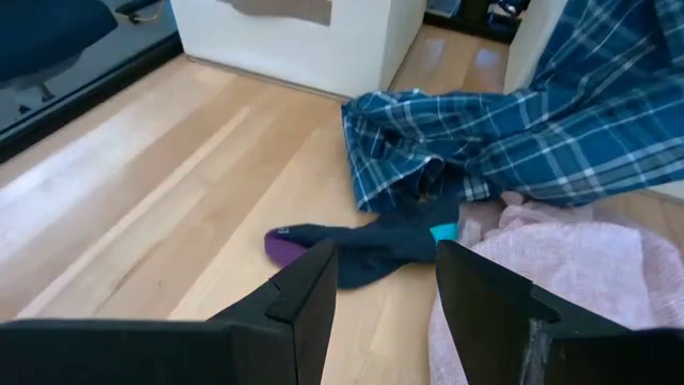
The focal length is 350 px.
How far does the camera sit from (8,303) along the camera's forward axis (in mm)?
248

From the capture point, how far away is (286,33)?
40.1cm

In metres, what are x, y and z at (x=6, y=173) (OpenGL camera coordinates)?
(-0.320, 0.021, -0.325)

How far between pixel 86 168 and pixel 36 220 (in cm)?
6.6

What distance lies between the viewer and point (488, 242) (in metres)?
0.255

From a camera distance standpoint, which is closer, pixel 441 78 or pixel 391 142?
pixel 391 142

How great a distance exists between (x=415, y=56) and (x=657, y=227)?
377 mm

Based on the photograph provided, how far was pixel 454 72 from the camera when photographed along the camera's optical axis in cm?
51.5

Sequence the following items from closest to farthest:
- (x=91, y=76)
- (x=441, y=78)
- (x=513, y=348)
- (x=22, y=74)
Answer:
(x=513, y=348) → (x=91, y=76) → (x=441, y=78) → (x=22, y=74)

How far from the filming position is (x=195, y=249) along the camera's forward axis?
28.8 centimetres

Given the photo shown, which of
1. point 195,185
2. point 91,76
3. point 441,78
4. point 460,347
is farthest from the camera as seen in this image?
point 441,78

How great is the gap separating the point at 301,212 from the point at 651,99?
11.50 inches

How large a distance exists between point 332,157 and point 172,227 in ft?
0.558

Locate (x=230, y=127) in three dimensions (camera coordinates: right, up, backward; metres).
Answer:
(-0.131, 0.077, -0.393)

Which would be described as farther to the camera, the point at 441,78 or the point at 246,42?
the point at 441,78

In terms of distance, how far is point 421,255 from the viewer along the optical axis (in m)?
0.288

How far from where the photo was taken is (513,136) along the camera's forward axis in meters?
0.320

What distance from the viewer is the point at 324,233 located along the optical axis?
0.952 feet

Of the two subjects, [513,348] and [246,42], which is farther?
[246,42]

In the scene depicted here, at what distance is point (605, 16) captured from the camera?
0.284 metres

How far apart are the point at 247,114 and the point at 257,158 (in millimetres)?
79

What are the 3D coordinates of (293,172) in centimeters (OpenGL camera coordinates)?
(-5.3, 2.4, -35.4)

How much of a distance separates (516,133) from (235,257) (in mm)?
275
